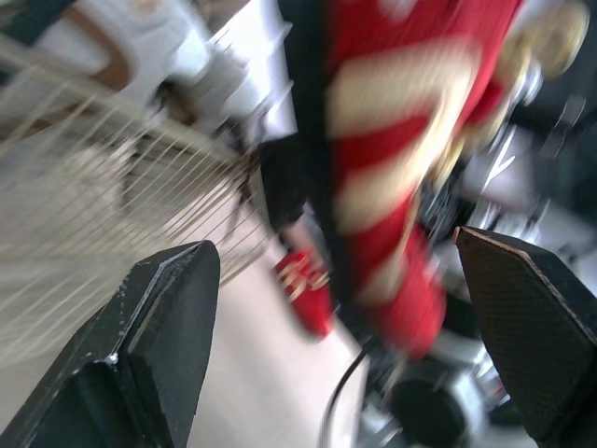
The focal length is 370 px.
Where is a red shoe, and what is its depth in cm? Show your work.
Pixel: (303, 280)
Edge pixels: (291, 253), (329, 332)
Span in the image = sqrt((329 - 291)^2 + (332 - 253)^2) = 88 px
Real span ≈ 14.9 cm
Distance = focal length * real span / span in the image = 370 * 14.9 / 88 = 62.6 cm
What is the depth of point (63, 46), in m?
0.137
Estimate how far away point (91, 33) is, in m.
0.140
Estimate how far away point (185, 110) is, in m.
0.241
